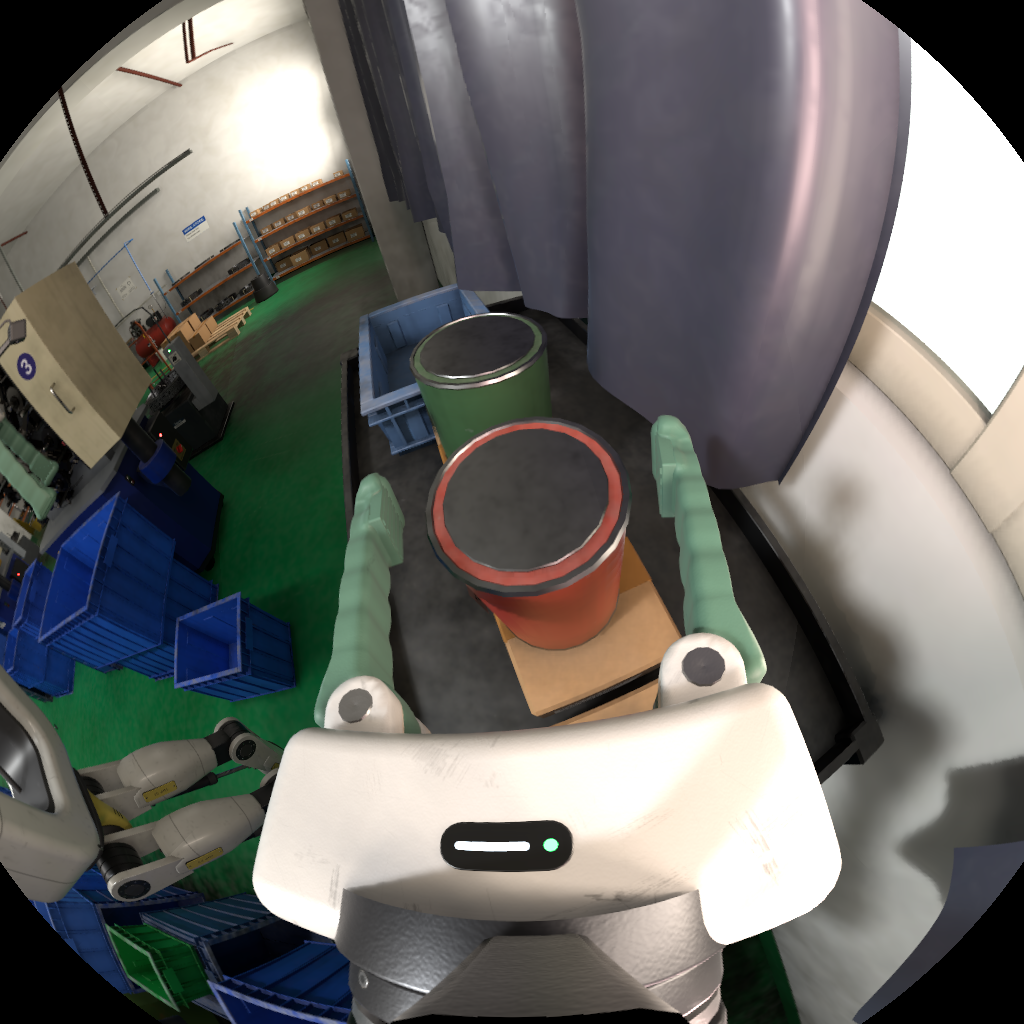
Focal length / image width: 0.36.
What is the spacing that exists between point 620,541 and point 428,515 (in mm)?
85

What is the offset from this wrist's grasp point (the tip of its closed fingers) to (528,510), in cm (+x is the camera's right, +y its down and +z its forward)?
(0.3, 1.9, -2.2)

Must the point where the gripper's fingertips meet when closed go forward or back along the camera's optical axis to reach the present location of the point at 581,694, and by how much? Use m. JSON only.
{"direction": "forward", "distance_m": 0.054}

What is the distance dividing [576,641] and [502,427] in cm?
14.3

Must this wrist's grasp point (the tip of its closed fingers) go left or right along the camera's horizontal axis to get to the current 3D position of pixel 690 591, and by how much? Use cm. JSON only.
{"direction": "right", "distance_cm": 4.2}

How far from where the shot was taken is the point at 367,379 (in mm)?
434

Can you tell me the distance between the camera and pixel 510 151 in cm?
22.8

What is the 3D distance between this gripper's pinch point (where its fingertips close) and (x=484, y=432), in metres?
0.029

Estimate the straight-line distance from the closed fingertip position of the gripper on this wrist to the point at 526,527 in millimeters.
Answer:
36

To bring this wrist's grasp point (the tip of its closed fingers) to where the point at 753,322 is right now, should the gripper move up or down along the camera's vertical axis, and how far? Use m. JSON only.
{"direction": "up", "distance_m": 0.069}

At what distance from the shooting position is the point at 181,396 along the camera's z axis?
76.18 inches

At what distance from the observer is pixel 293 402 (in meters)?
2.248

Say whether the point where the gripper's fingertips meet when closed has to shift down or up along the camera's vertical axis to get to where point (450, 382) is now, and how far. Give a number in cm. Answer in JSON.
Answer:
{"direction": "up", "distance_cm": 7.3}

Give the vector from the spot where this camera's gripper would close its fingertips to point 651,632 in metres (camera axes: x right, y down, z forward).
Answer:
(0.096, 0.106, 0.070)

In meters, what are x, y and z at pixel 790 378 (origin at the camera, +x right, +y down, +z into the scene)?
(0.150, -0.072, 0.154)

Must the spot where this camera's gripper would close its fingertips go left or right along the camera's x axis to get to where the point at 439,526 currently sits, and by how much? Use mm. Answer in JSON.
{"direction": "left", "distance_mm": 36}

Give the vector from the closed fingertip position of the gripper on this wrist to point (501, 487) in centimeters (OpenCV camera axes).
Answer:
(-0.9, 0.9, -1.2)

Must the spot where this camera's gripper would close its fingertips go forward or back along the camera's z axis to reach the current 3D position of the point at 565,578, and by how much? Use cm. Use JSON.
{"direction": "back", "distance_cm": 3.9}

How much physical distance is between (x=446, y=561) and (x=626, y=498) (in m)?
0.078

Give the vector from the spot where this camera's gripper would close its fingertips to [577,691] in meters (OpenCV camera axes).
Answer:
(0.040, 0.141, 0.056)
